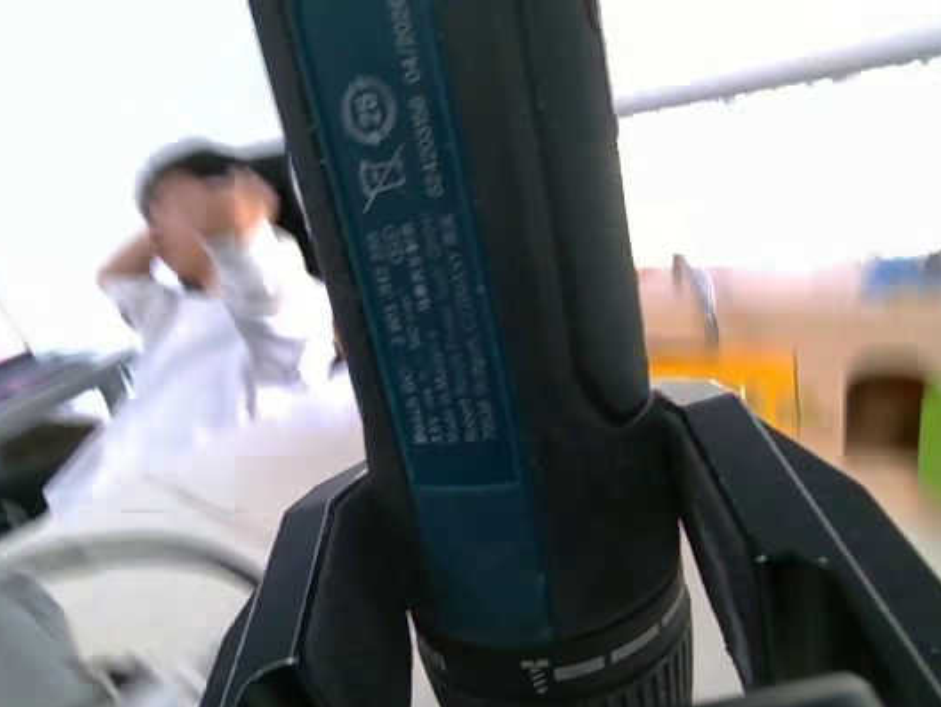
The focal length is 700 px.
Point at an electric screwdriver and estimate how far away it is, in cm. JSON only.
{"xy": [449, 123], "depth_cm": 6.7}
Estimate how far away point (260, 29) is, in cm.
7.1
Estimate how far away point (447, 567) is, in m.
0.084
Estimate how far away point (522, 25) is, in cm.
6.5
